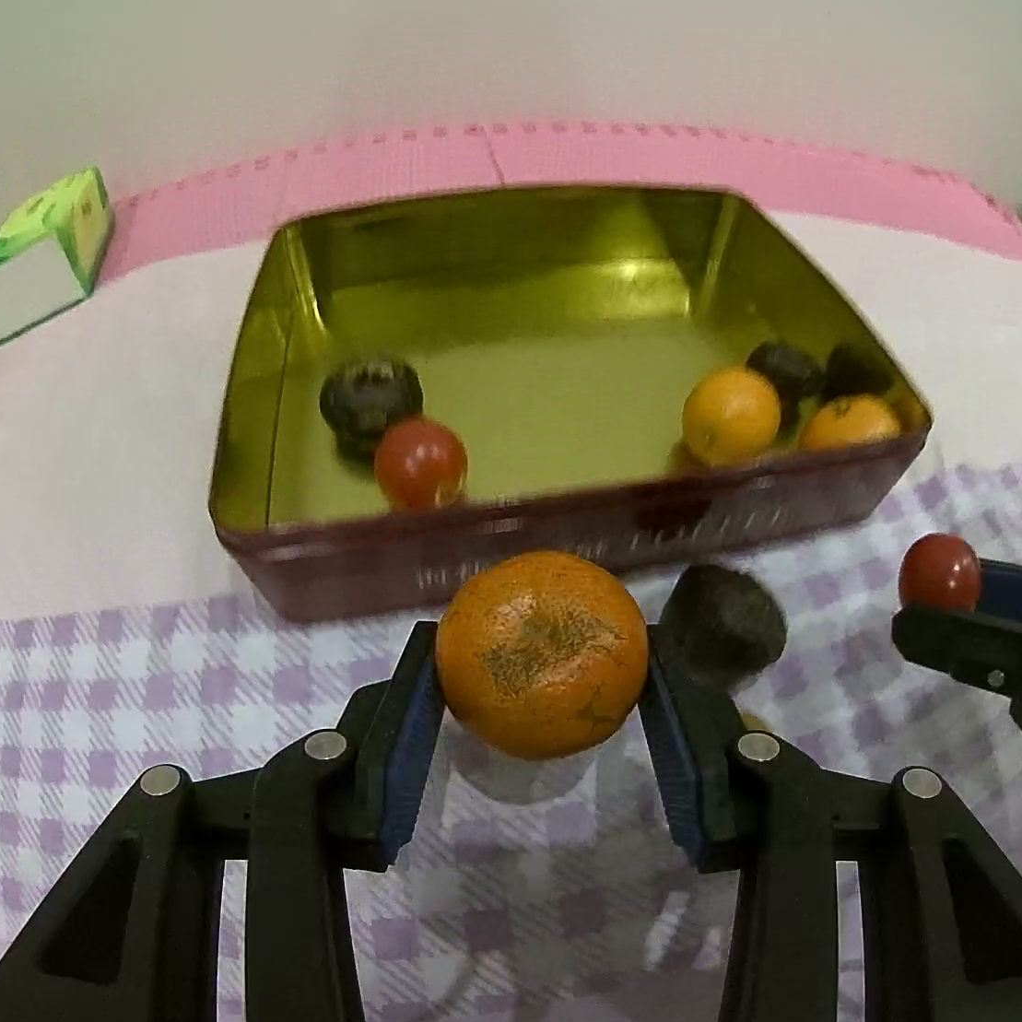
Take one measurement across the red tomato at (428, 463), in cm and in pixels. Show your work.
Physical size ≈ 3.0 cm
Endpoints: (373, 463), (466, 463)
Size in pixels = 466 − 373 = 93 px
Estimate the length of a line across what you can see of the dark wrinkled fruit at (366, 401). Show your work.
Physical size ≈ 3.7 cm
Endpoints: (334, 433), (407, 363)
Size in pixels = √((407 − 334)² + (433 − 363)²) = 101 px
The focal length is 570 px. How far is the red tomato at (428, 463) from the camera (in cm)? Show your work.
Distance = focal length × physical size ÷ size in pixels = 570 × 3.0 ÷ 93 = 18.4 cm
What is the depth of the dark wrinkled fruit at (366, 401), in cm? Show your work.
Distance = focal length × physical size ÷ size in pixels = 570 × 3.7 ÷ 101 = 20.9 cm
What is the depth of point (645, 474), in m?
0.207
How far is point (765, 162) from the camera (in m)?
0.414
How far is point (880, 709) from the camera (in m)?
0.155
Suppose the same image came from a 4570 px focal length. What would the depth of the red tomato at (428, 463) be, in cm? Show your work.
Distance = focal length × physical size ÷ size in pixels = 4570 × 3.0 ÷ 93 = 147.4 cm
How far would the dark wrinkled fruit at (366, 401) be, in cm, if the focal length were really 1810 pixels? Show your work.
Distance = focal length × physical size ÷ size in pixels = 1810 × 3.7 ÷ 101 = 66.3 cm
